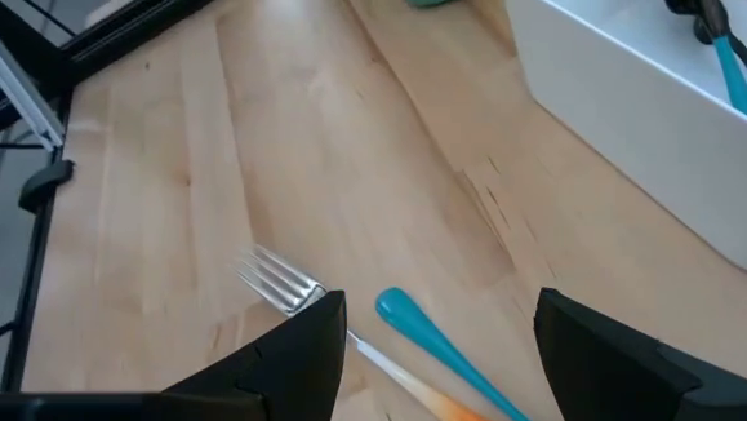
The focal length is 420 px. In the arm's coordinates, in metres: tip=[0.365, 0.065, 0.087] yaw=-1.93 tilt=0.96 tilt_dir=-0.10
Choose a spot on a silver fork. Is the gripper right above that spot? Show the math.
Silver fork: pixel (281, 282)
Where the gripper would land: (505, 382)
Offset right in the picture ~ -0.125 m
Offset up in the picture ~ 0.066 m
Picture right, in the arm's axes = (cos(yaw), sin(yaw)) = (cos(-1.93), sin(-1.93)) = (-0.352, -0.936)
Picture up, in the arm's axes = (-sin(yaw), cos(yaw)) = (0.936, -0.352)
Move = offset right * picture right + offset up * picture up = -0.125 * (-0.352, -0.936) + 0.066 * (0.936, -0.352) = (0.106, 0.094) m
Goal = tip + move = (0.365, 0.065) + (0.106, 0.094) = (0.471, 0.159) m
Distance to move = sqrt(0.106**2 + 0.094**2) = 0.142 m
Lined up (within 0.02 m)? 0.142 >= 0.02, so no
